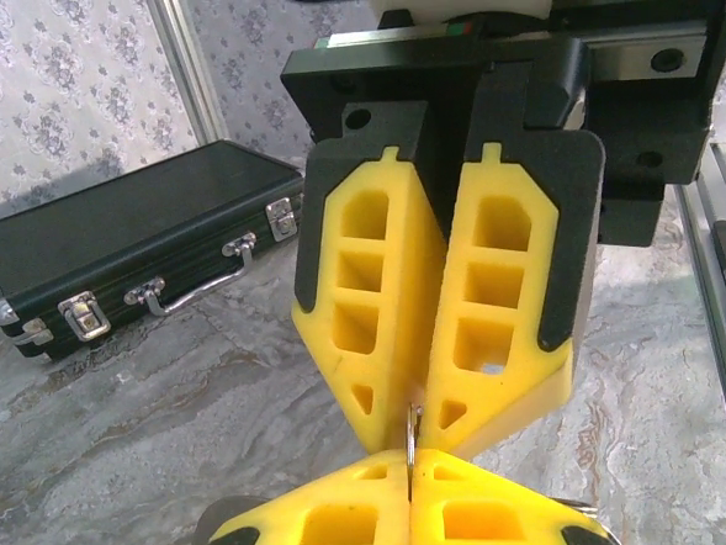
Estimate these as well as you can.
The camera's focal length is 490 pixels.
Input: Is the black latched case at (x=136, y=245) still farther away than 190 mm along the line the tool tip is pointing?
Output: Yes.
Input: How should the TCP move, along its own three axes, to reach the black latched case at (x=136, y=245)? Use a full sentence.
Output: The fingertips will meet the black latched case at (x=136, y=245) after a gripper-frame move of 234 mm to the left, 68 mm down and 323 mm forward.
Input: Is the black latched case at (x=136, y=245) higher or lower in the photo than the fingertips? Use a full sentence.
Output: The black latched case at (x=136, y=245) is higher in the photo.
